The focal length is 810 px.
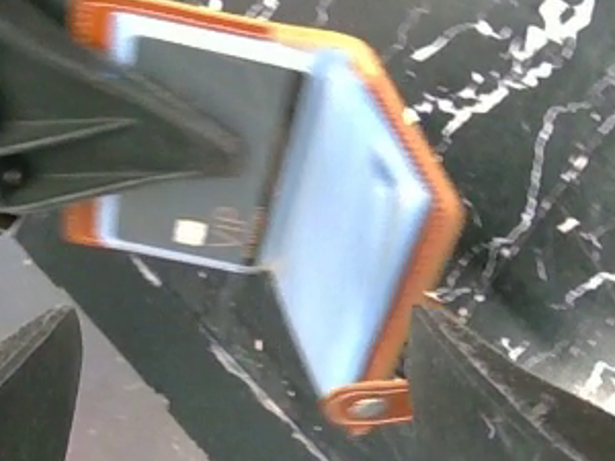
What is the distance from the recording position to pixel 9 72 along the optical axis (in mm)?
232

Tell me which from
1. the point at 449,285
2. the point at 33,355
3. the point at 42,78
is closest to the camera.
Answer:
the point at 33,355

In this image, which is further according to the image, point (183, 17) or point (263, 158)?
point (263, 158)

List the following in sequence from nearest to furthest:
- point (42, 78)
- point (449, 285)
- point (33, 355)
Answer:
point (33, 355), point (42, 78), point (449, 285)

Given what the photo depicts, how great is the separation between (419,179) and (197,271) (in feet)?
1.015

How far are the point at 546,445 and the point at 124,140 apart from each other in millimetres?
190

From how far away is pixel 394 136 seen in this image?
0.213 m

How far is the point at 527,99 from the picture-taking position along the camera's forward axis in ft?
1.311

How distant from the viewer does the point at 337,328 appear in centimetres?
23.9

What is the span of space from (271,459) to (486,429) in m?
0.369

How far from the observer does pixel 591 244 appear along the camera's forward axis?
0.379 metres

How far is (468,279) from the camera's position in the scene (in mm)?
406

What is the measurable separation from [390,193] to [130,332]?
1.128 feet

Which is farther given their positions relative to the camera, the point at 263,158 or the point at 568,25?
the point at 568,25

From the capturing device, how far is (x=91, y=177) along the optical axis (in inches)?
10.17

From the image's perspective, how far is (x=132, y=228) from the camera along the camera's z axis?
0.927 feet

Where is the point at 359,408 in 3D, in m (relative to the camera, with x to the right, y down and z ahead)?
(0.013, 0.046, 0.212)

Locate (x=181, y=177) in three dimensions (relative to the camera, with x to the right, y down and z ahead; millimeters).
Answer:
(-41, -17, 257)

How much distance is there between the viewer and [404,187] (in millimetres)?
203

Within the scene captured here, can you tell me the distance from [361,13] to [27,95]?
25.4 centimetres

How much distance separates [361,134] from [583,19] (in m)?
0.216

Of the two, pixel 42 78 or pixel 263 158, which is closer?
pixel 42 78

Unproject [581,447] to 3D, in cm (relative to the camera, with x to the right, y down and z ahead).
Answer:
(2.8, 2.2, 8.5)
